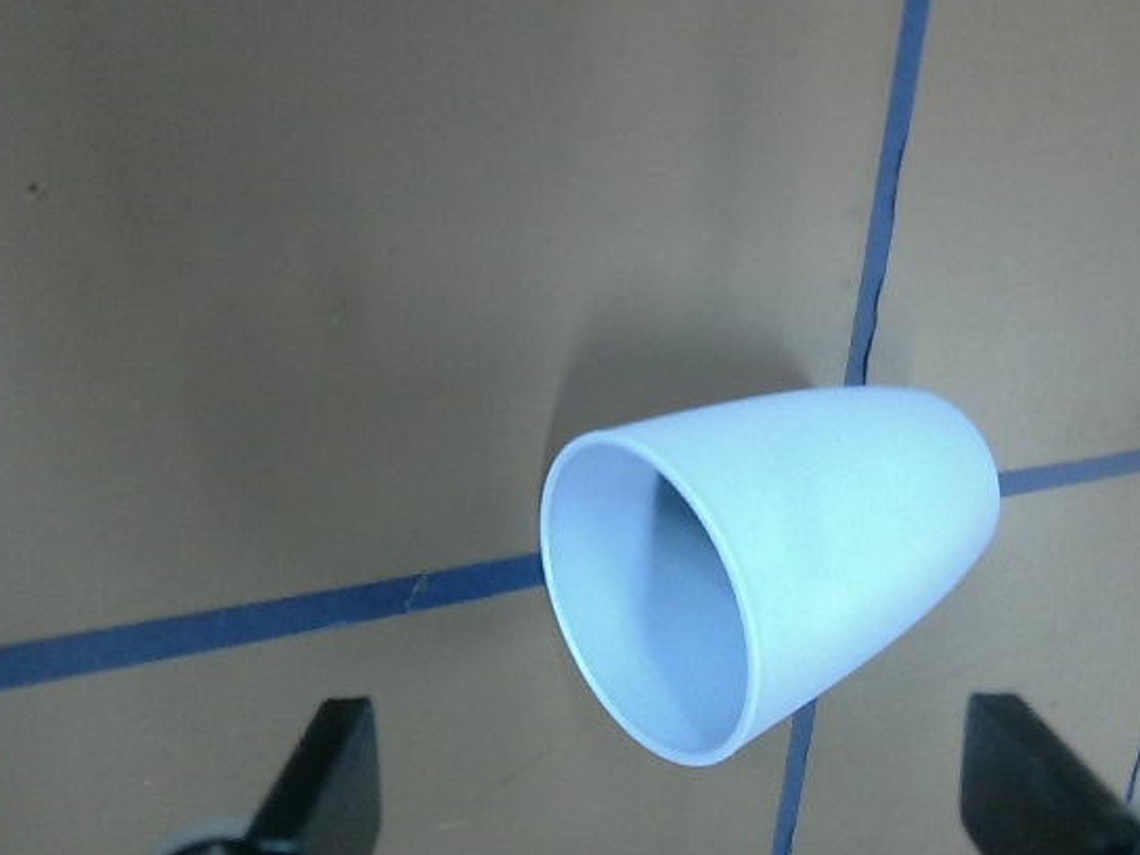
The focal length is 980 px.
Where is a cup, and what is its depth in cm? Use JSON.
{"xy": [740, 547], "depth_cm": 20.2}
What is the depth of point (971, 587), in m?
0.366
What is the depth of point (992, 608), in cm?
37.7
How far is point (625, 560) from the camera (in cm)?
25.7
